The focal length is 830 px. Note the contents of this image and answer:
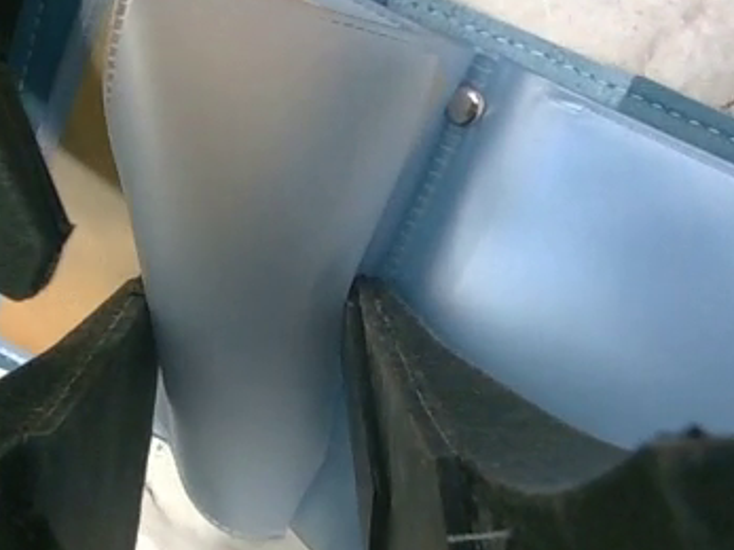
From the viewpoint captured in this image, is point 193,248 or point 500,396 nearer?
point 500,396

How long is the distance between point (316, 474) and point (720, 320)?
2.88 inches

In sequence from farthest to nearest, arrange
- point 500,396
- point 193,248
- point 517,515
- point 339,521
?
point 339,521
point 193,248
point 500,396
point 517,515

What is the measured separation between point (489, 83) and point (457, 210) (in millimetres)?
21

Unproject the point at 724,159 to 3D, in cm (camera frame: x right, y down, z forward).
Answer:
(5.3, -1.7, 12.6)

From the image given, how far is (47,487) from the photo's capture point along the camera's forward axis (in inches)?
3.00

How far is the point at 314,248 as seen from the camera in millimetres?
128

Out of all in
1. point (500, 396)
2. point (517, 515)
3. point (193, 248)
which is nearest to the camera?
point (517, 515)

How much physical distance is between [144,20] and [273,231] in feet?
0.119

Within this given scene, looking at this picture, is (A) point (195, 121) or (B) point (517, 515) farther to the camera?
(A) point (195, 121)

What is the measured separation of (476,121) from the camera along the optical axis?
0.436 ft

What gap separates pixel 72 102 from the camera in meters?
0.140

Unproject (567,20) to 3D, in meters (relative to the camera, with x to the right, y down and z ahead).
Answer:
(0.033, -0.042, 0.135)

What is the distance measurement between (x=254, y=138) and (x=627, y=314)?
0.206 feet

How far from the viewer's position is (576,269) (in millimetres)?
132

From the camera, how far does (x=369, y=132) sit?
122 millimetres

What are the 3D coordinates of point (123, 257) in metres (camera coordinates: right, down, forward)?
(-0.044, -0.003, 0.146)

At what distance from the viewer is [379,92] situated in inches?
4.70

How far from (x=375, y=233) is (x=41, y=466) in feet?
0.242

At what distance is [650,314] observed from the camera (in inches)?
5.13

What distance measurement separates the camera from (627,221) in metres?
0.129

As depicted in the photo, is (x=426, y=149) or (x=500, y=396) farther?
(x=426, y=149)

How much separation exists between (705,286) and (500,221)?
1.23 inches
